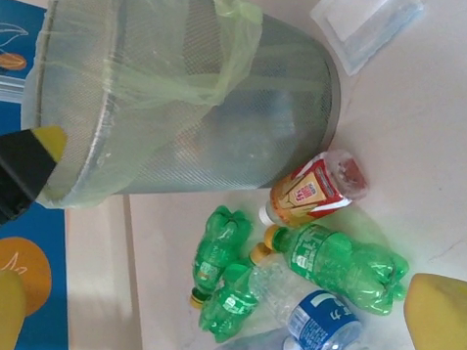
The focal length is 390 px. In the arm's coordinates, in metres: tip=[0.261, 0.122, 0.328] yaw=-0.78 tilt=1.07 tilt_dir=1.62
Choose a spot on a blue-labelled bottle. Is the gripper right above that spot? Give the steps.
Blue-labelled bottle: at (321, 329)
Where the gripper would land: right of the image
Offset right in the image ≈ -0.180 m
Offset up in the image ≈ -0.090 m
Image right, in the arm's axes = (cos(yaw), sin(yaw)) = (cos(-0.78), sin(-0.78)) = (0.711, -0.703)
Image up, in the arm's axes = (-sin(yaw), cos(yaw)) = (0.703, 0.711)
Move = offset right * image right + offset up * image up = -0.180 * (0.711, -0.703) + (-0.090) * (0.703, 0.711) = (-0.191, 0.063) m
New position = tip + move = (0.261, 0.122) + (-0.191, 0.063) = (0.070, 0.185) m
Length of the move = sqrt((-0.191)^2 + 0.063^2) = 0.201 m
Lined up (within 0.02 m)? 0.201 >= 0.02, so no
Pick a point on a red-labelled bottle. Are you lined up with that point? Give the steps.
Red-labelled bottle: at (314, 188)
Where the gripper would land: right of the image
Offset right in the image ≈ -0.174 m
Offset up in the image ≈ 0.048 m
Image right, in the arm's axes = (cos(yaw), sin(yaw)) = (cos(-0.78), sin(-0.78)) = (0.711, -0.703)
Image up, in the arm's axes = (-sin(yaw), cos(yaw)) = (0.703, 0.711)
Move = offset right * image right + offset up * image up = -0.174 * (0.711, -0.703) + 0.048 * (0.703, 0.711) = (-0.090, 0.156) m
New position = tip + move = (0.261, 0.122) + (-0.090, 0.156) = (0.171, 0.278) m
Length of the move = sqrt((-0.090)^2 + 0.156^2) = 0.180 m
Lined up (within 0.02 m)? 0.180 >= 0.02, so no
